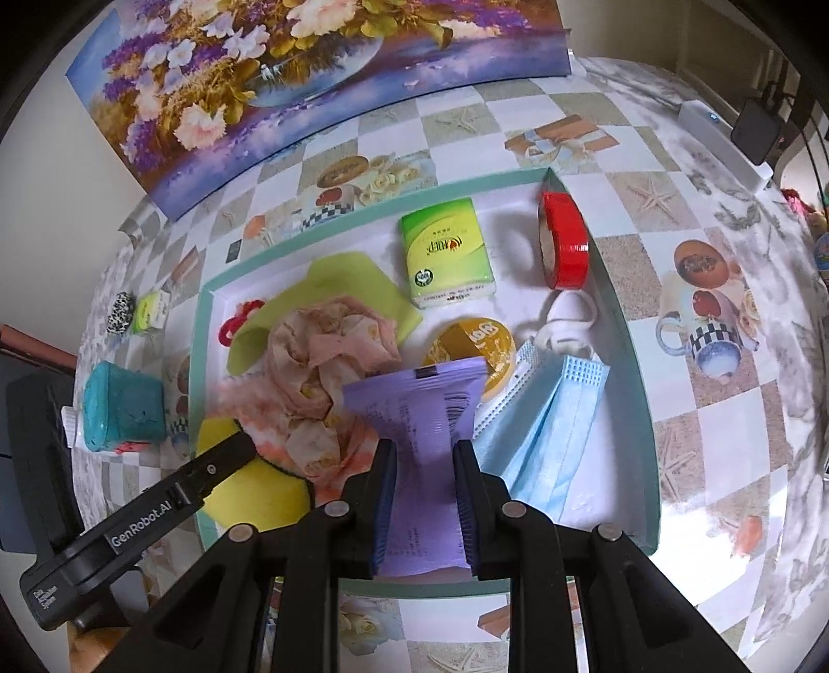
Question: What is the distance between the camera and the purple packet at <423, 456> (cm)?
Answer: 11.4

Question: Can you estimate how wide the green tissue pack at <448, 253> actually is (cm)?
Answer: 4.7

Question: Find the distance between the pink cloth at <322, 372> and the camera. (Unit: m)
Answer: 0.150

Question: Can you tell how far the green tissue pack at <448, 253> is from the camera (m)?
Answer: 0.173

